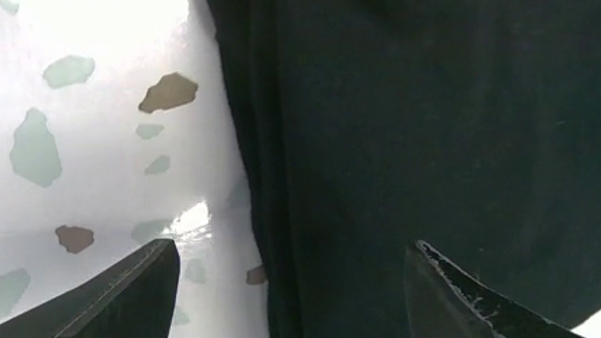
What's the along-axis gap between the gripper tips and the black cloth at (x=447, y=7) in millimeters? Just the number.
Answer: 75
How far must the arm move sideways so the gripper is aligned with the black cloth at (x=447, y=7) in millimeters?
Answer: 51 to the right
